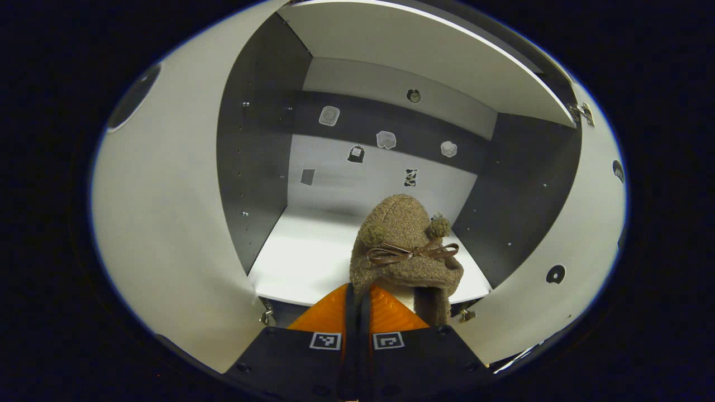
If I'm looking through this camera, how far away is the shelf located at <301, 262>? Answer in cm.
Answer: Approximately 31.4 cm.
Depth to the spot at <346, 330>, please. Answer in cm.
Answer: That's 7.1 cm.
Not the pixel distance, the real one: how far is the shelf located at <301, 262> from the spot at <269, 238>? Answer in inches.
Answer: Roughly 3.7 in in a straight line.
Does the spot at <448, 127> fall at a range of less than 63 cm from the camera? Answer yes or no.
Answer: Yes.
